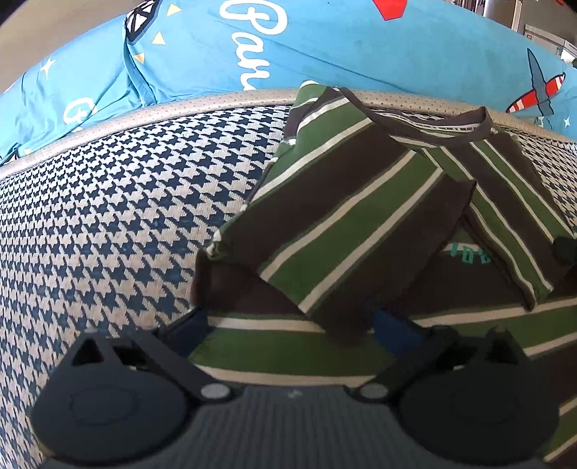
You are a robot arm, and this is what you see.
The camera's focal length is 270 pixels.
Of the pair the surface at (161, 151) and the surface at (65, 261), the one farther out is the surface at (161, 151).
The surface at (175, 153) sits 239 mm from the camera.
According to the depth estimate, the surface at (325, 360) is 134 mm from the camera.
